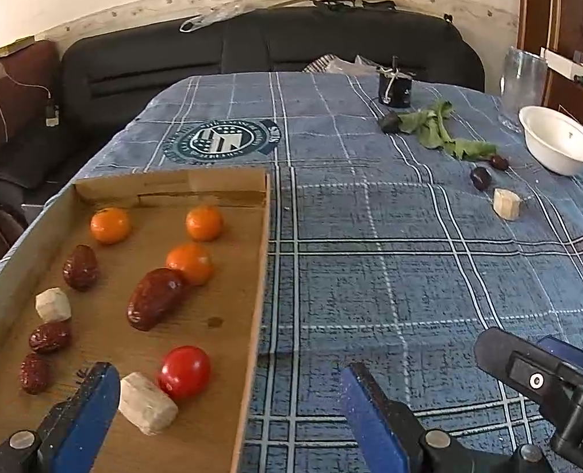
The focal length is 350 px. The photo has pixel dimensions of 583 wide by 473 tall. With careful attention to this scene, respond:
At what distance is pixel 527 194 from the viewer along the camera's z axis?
0.35 m

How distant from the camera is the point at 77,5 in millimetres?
1263

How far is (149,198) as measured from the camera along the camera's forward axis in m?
0.32

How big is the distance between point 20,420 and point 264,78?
678mm

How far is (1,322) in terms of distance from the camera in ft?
0.65

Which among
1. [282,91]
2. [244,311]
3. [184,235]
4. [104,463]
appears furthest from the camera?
[282,91]

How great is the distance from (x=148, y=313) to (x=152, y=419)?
2.87 inches

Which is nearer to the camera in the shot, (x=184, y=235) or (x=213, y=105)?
(x=184, y=235)

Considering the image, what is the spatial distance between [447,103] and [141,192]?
19.72 inches

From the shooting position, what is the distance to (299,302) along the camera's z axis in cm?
24.4

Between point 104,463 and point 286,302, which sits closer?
point 104,463

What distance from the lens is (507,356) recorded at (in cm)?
11.4

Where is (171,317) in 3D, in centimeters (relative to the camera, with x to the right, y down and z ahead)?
(-8.1, 5.4, 22.5)

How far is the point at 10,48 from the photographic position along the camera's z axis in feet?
3.48

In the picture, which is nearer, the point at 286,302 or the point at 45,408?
the point at 45,408

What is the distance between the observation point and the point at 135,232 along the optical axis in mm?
295

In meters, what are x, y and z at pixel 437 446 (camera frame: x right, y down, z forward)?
(0.037, 0.048, 0.068)

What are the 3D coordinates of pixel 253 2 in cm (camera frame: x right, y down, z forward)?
(-11.3, -99.5, 125.4)

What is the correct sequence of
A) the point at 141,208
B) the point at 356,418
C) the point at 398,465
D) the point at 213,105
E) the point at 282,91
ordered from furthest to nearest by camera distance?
1. the point at 282,91
2. the point at 213,105
3. the point at 141,208
4. the point at 356,418
5. the point at 398,465

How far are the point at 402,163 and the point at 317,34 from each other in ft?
3.53

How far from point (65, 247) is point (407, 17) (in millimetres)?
1456

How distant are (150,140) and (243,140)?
13.0 cm

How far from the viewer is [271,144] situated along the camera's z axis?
0.43 meters
